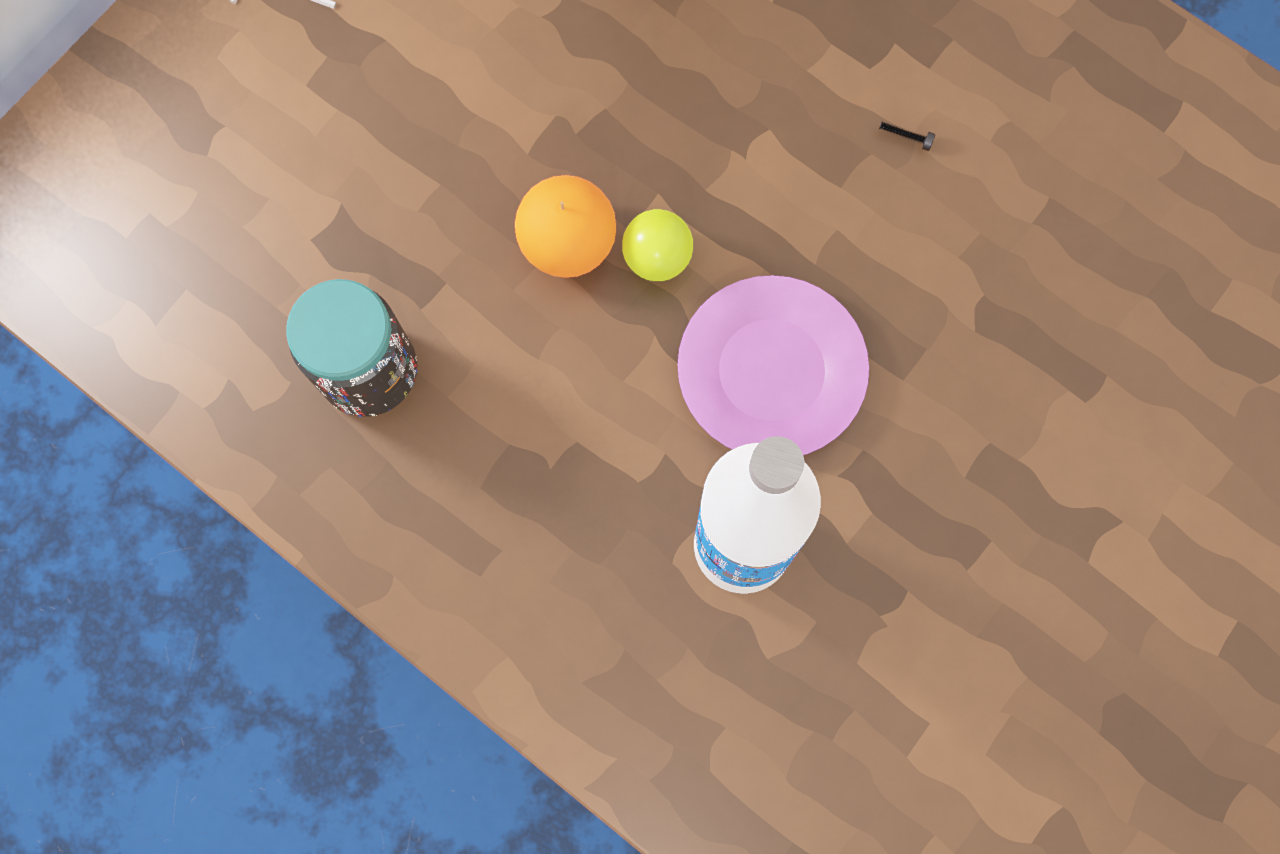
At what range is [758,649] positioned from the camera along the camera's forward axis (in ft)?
3.385

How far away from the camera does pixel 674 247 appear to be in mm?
1056

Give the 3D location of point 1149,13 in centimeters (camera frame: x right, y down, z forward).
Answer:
(43.6, -35.4, 115.7)

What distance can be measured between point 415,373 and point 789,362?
0.299 m

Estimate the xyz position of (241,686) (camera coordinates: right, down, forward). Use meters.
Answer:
(-0.540, 0.352, 1.832)

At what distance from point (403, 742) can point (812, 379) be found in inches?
38.55

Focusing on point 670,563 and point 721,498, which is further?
point 670,563

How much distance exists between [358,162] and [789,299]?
37.8 centimetres

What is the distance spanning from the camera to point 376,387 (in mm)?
1011

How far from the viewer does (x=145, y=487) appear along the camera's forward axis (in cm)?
189.9

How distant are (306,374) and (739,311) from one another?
13.49 inches

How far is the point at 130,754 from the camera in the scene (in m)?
1.812

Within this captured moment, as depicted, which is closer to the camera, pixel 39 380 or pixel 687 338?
pixel 687 338

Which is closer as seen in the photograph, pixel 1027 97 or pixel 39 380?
pixel 1027 97

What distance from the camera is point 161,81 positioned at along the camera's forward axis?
1.150m

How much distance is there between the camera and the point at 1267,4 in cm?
206.2

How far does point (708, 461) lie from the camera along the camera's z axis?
1.067 meters
